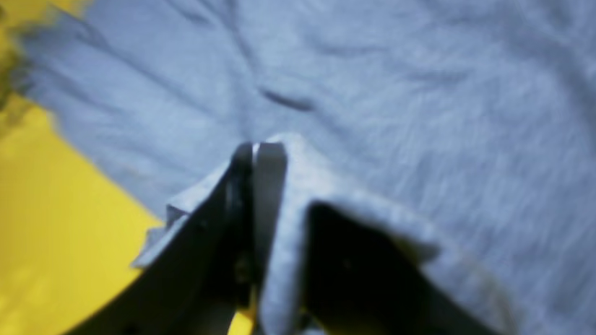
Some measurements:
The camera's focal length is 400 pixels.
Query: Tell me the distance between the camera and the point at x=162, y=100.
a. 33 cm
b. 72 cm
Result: a
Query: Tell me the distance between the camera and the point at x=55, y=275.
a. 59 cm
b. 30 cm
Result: b
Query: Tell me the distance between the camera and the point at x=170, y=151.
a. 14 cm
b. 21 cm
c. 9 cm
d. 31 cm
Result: d
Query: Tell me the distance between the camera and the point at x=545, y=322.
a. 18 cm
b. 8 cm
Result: a
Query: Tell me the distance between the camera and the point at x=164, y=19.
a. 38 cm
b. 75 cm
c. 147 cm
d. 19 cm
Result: a
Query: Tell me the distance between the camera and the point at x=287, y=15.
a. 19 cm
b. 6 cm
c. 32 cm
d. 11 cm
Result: c
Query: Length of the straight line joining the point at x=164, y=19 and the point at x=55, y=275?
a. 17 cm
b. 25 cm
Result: b
